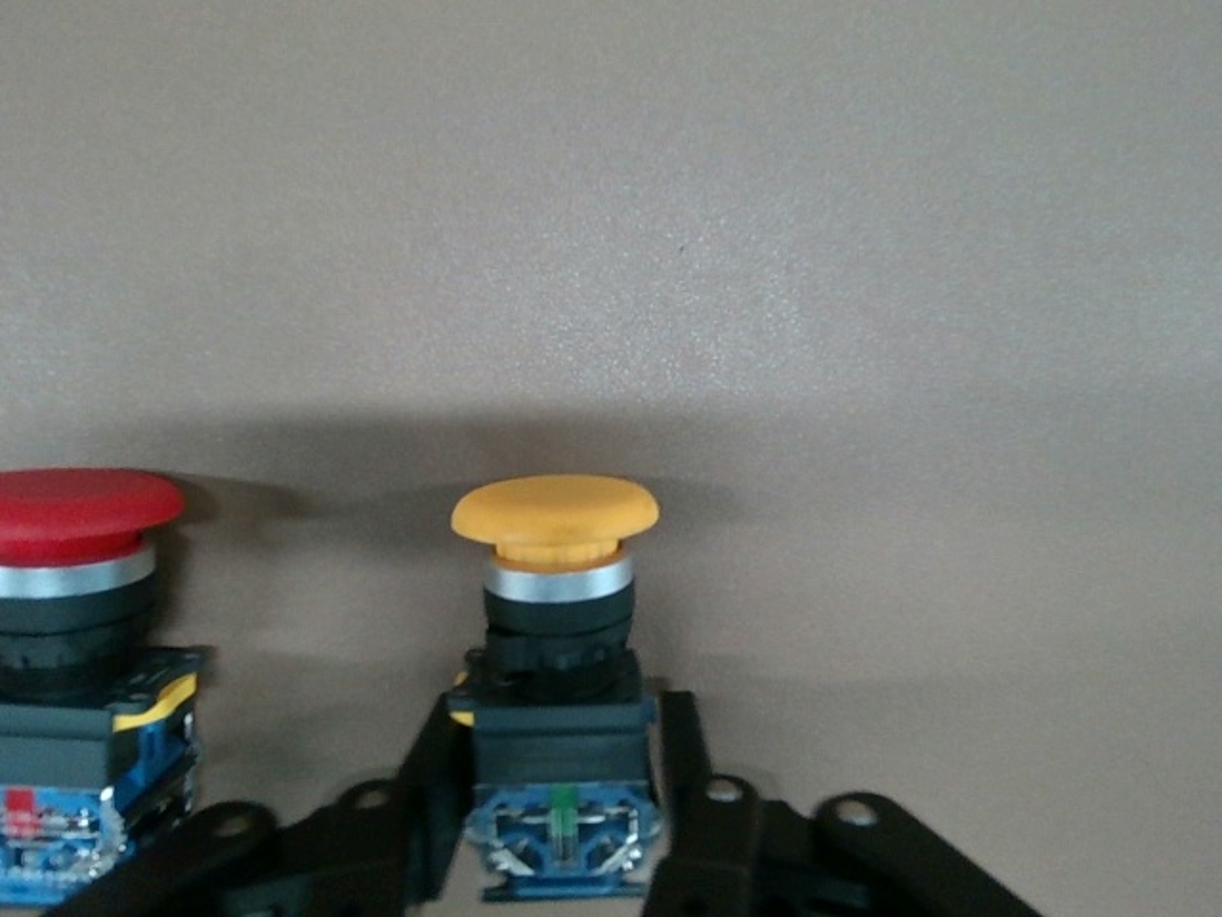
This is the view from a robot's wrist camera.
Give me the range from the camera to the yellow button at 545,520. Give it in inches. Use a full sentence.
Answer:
The distance between the lens and the yellow button at 545,520 is 5.4 in.
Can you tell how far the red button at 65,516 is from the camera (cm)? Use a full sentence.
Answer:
Looking through the camera, the red button at 65,516 is about 13.0 cm away.
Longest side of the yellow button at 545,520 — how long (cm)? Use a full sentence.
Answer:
Taking its longest dimension, the yellow button at 545,520 measures about 4.0 cm.
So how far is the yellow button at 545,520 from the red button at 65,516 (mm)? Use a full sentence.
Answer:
The Euclidean distance from the yellow button at 545,520 to the red button at 65,516 measures 85 mm.
